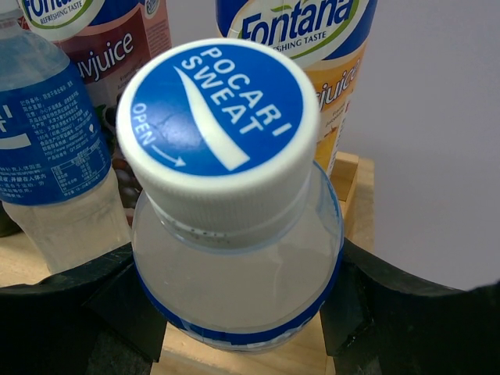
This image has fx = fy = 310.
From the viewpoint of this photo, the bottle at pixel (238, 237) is 7 cm away.
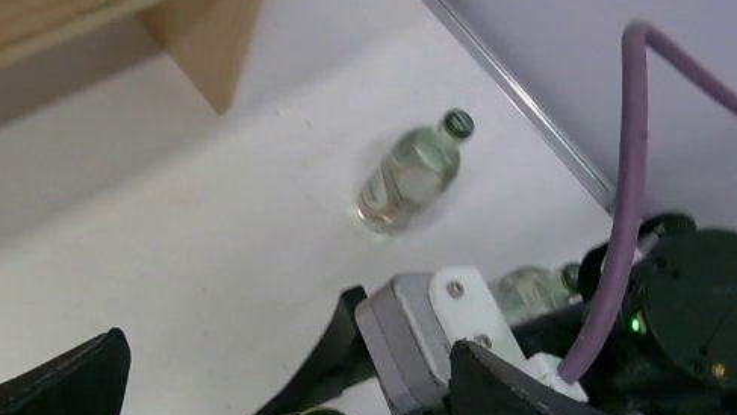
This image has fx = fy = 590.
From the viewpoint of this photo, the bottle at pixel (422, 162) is 52 cm away.
